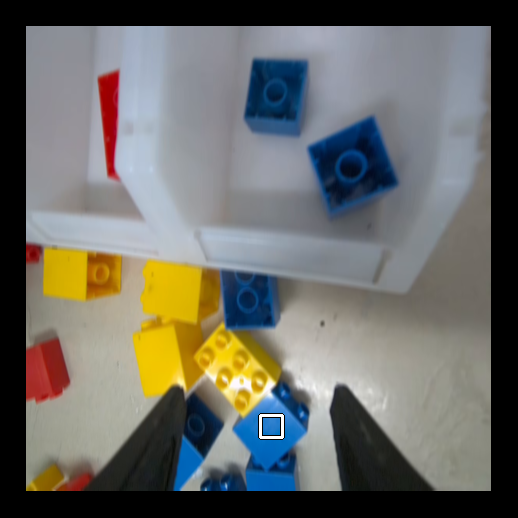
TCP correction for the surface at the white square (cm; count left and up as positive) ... [-0.7, -7.4]
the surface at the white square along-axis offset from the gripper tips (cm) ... 3.9
